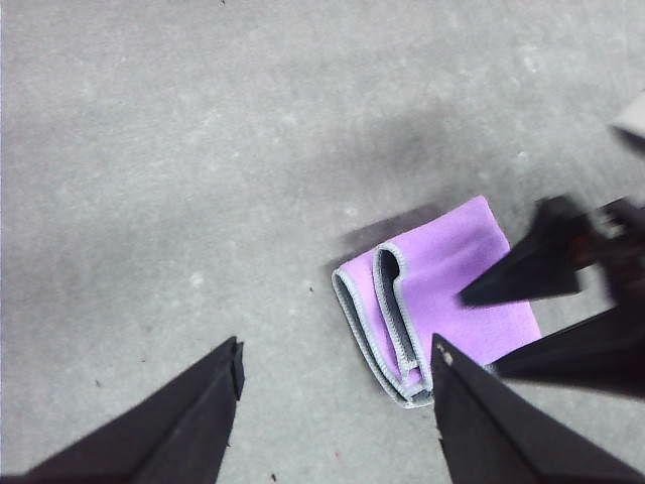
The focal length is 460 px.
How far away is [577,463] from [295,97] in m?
0.347

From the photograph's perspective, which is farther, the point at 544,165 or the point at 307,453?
the point at 544,165

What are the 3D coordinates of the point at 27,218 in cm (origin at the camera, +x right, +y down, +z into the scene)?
(-20.2, -1.5, 30.1)

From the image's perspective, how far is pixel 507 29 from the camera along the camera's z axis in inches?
17.95

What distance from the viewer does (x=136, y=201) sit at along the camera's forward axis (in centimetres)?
32.2

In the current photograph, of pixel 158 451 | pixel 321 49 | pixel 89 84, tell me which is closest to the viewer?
pixel 158 451

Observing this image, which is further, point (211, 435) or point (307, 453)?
point (307, 453)

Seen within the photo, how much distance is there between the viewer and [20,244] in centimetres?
29.6

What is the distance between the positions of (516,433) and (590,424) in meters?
0.355

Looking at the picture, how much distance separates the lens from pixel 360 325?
0.337m

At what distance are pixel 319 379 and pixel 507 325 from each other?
15.5 cm

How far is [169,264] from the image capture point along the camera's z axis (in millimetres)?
317

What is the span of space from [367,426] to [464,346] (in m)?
0.093

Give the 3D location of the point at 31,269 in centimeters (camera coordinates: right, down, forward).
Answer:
(-19.4, 1.8, 29.4)

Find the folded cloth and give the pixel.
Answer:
(454, 292)

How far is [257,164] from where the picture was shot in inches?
13.87

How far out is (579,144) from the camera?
0.441m

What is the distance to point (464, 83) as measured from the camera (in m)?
0.424
